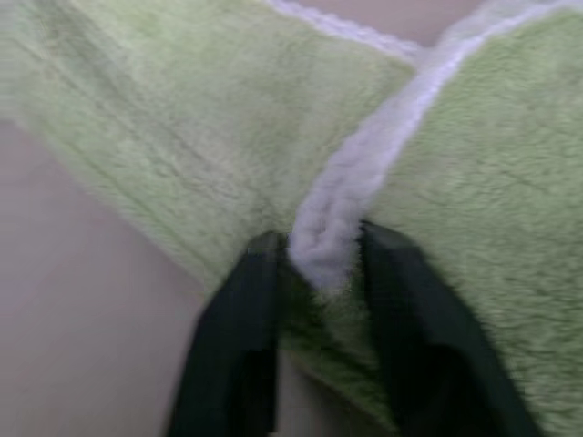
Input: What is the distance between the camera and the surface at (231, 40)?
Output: 5.0 inches
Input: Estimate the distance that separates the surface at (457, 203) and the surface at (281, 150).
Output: 1.9 inches
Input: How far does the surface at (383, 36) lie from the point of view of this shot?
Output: 4.7 inches
